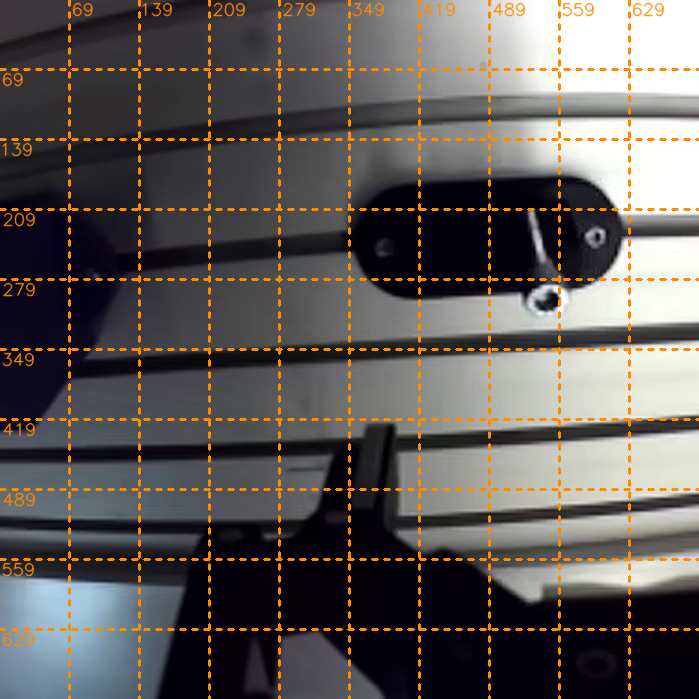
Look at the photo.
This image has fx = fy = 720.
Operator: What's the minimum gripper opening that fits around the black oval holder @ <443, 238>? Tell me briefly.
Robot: Looks like 4.4cm.
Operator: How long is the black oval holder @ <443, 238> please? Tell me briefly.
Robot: It measures roughly 10.5cm.
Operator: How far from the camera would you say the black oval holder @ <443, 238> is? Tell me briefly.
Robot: About 26.7cm.
